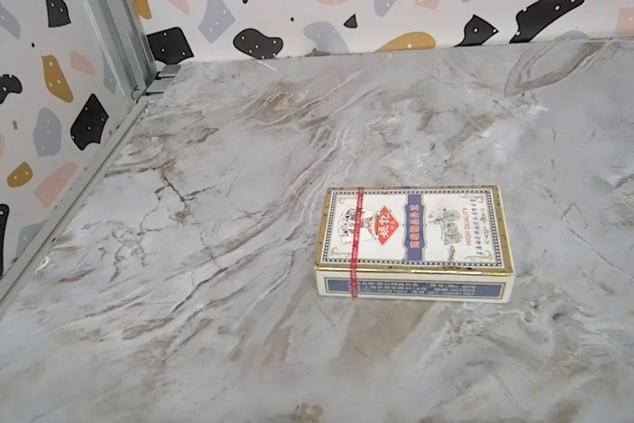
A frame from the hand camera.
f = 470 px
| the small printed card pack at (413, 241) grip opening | 58 mm. |
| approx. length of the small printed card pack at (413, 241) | 85 mm. |
